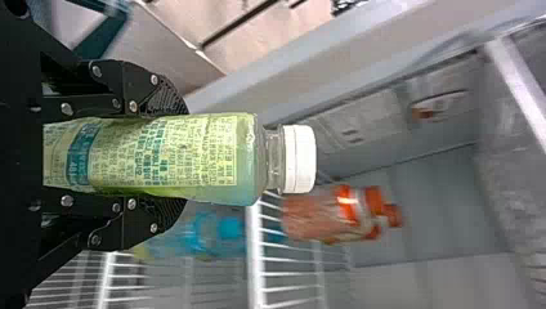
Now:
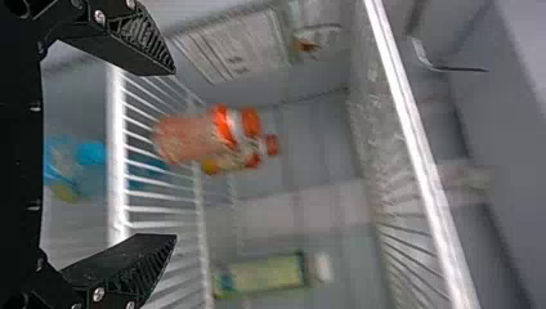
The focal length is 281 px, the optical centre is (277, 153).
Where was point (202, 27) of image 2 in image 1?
[322, 112]
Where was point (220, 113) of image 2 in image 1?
[344, 194]
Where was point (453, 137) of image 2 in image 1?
out of view
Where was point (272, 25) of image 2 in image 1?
[388, 100]
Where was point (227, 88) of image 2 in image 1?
[340, 155]
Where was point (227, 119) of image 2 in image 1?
[350, 199]
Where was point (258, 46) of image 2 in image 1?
[373, 119]
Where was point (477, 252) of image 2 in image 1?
out of view
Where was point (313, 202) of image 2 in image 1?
[444, 277]
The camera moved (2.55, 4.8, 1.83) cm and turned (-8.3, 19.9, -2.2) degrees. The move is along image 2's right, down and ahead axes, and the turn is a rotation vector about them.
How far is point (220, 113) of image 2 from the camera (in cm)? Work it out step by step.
In image 1: (344, 194)
Lens distortion: small
With the camera's turn undone = (344, 194) rotated by (8.3, -19.9, 2.2) degrees = (244, 153)
Shift in y = 153 − 113 = 40 px
Pixels from centre = 153 − 153 = 0 px
Depth = (focal length × move down − pixels from centre × move ahead) ÷ shift = (281 × 4.8 − 0 × 1.83) ÷ 40 = (1348.8 − 0) ÷ 40 = 1348.8 ÷ 40 = 33.7 cm
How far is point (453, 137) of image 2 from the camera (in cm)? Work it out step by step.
In image 1: out of view, so can't triangulate
Depth by eye ≈ 53.3 cm
